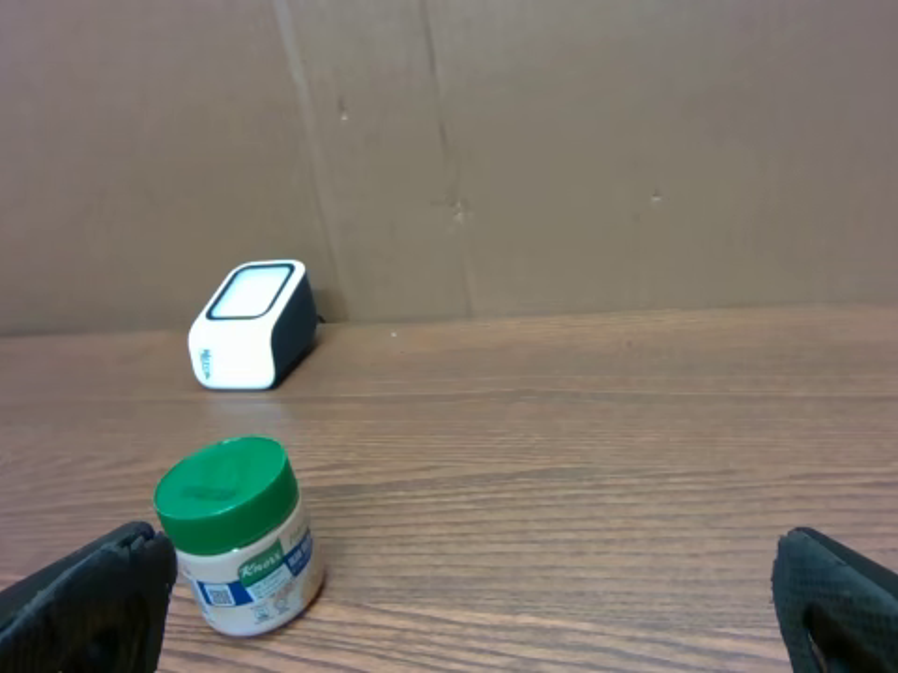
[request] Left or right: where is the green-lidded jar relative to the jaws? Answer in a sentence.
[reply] The answer is left.
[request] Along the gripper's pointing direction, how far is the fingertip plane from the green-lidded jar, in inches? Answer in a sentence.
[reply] It's 6.3 inches.
